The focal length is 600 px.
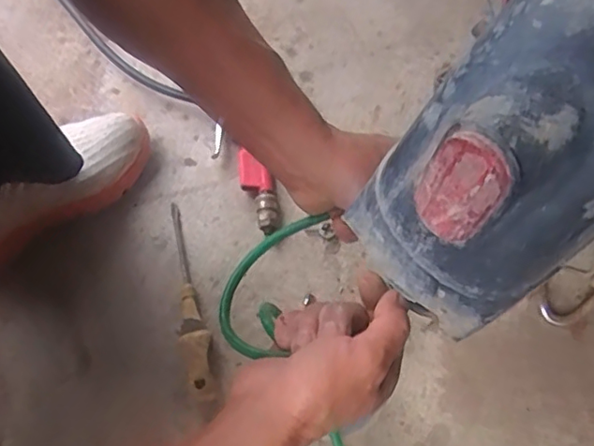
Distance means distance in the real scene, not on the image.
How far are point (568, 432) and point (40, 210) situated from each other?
579 millimetres

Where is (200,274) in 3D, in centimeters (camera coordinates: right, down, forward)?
(-10.3, 5.4, 63.9)

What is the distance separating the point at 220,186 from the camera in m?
0.678

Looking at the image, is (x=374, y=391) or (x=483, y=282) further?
(x=374, y=391)

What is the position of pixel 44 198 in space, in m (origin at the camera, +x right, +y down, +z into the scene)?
(-0.264, -0.026, 0.626)

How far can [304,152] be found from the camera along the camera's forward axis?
41.4cm

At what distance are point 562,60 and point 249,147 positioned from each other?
23.5 centimetres

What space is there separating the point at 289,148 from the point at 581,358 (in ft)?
1.313

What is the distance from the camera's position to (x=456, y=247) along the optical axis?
0.289m

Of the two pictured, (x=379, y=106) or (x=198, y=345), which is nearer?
(x=198, y=345)

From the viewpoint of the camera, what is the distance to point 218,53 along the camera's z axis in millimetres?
397

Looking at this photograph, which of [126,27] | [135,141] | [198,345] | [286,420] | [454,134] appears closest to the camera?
[454,134]

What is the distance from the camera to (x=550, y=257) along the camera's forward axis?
0.277 meters

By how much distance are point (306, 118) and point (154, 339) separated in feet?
1.020

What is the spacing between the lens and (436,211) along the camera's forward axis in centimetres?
27.1

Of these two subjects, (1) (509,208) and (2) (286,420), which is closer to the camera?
(1) (509,208)

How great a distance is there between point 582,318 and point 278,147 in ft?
1.300

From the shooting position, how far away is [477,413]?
23.14 inches

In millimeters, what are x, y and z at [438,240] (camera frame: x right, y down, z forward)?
(70, 9, 296)

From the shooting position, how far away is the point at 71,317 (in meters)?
0.638

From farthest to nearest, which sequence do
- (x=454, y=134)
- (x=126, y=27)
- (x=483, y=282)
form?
(x=126, y=27) → (x=483, y=282) → (x=454, y=134)

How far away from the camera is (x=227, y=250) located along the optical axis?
2.136 ft

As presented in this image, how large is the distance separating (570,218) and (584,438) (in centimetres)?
41.4
